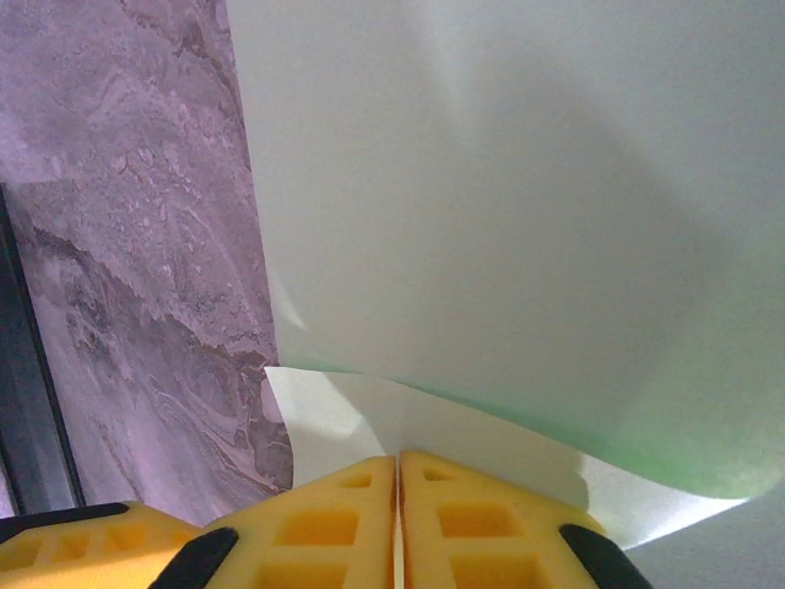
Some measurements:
How far to go forward till I'm level with the paper at pixel column 345, row 420? 14 mm
What translation, sideways and vertical only, points the jaws at the paper at pixel column 345, row 420? 12 mm to the left / 2 mm up
